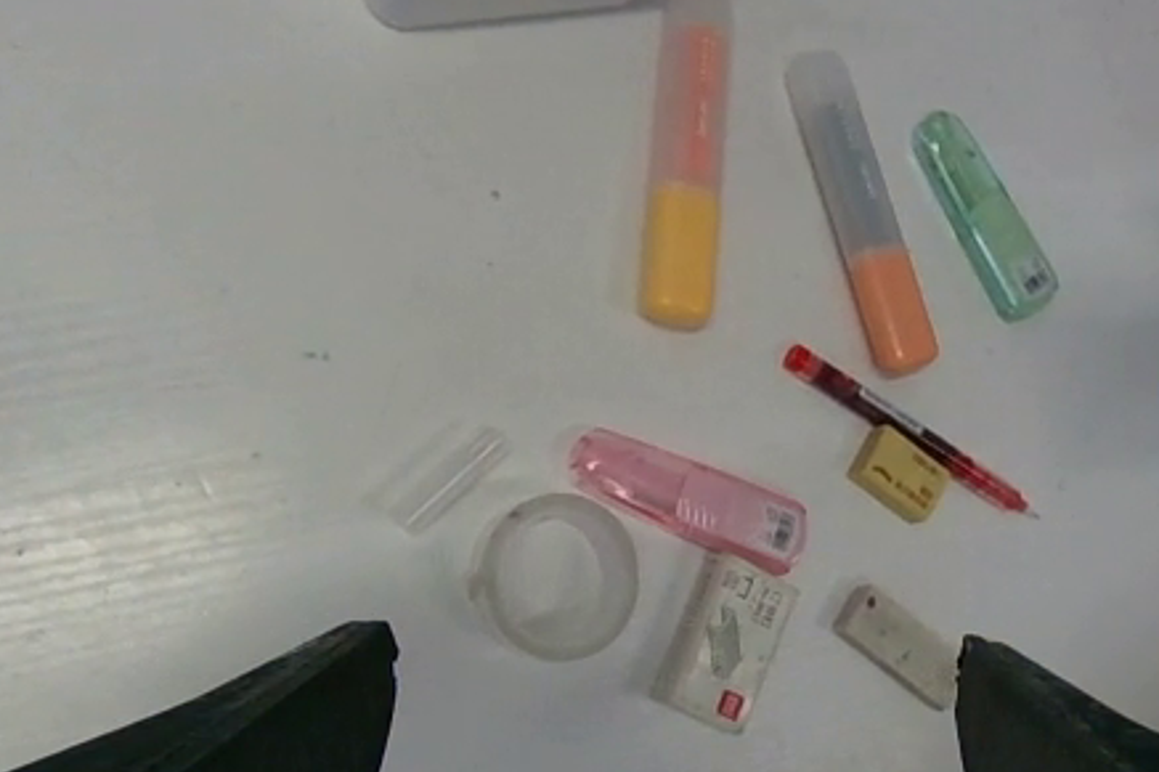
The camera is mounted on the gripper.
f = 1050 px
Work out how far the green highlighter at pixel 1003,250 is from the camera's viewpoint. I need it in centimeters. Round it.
40 centimeters, roughly.
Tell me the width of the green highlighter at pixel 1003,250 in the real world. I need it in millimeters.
It measures about 24 millimeters.
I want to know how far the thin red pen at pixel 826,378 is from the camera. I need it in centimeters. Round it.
About 37 centimeters from the camera.
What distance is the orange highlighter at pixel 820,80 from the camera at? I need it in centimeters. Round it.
Depth: 37 centimeters.
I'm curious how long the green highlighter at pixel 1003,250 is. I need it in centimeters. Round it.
Around 8 centimeters long.
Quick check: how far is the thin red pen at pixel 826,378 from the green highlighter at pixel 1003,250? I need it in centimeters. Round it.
About 9 centimeters apart.
